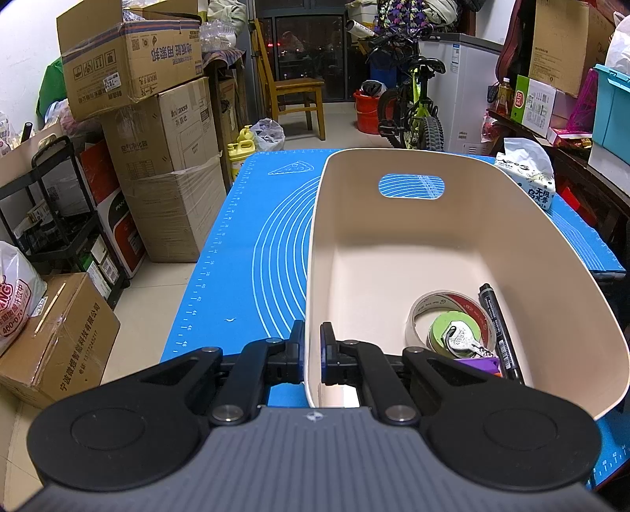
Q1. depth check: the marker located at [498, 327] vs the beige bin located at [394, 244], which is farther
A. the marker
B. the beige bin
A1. B

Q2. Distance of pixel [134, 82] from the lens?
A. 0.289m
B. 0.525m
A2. B

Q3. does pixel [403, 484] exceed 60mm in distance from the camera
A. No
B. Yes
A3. A

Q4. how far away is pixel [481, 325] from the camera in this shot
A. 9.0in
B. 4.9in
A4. A

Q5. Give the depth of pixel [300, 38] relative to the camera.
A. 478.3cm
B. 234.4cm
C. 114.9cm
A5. B

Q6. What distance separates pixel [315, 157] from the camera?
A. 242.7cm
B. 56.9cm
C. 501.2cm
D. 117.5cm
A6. B

